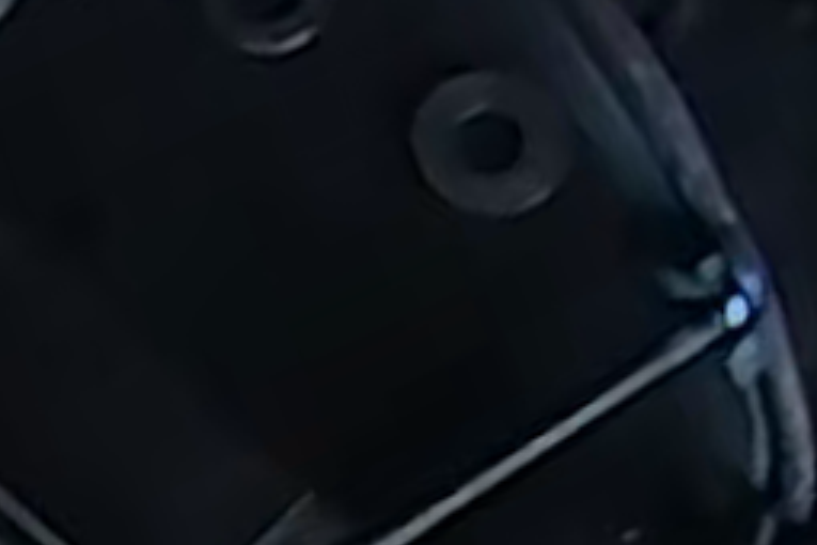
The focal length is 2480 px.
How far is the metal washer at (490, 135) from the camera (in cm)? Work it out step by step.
Edge pixels: (410, 144), (573, 144)
True size ≈ 2.9 cm
Apparent size = 573 - 410 = 163 px
Distance from the camera = focal length × true size / apparent size = 2480 × 2.9 / 163 = 44.1 cm
